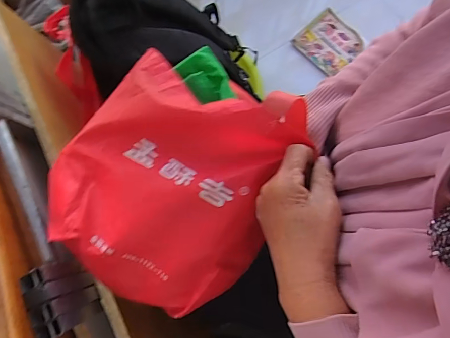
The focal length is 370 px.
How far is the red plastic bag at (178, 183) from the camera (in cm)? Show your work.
Edge pixels: (280, 92), (169, 316)
Actual size ≈ 25.7 cm
Size in the image = √((280 - 169)² + (316 - 92)²) = 250 px
Distance from the camera = focal length · actual size / size in the image = 370 · 25.7 / 250 = 38.0 cm
